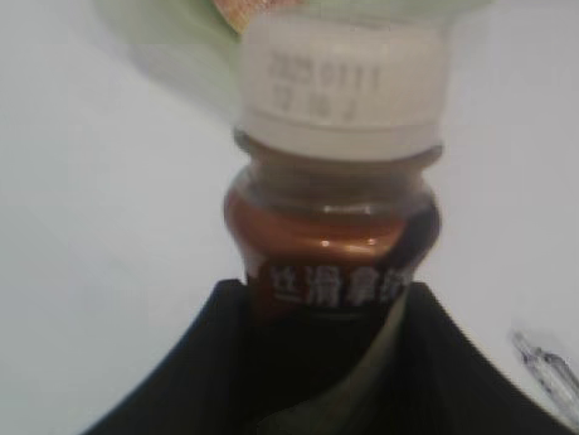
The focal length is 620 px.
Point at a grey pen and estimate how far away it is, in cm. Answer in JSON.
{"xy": [549, 367], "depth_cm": 31.8}
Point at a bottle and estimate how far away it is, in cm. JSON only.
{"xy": [319, 223], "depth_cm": 9.0}
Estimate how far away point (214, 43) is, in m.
0.334
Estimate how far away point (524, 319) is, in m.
0.327
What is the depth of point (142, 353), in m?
0.300
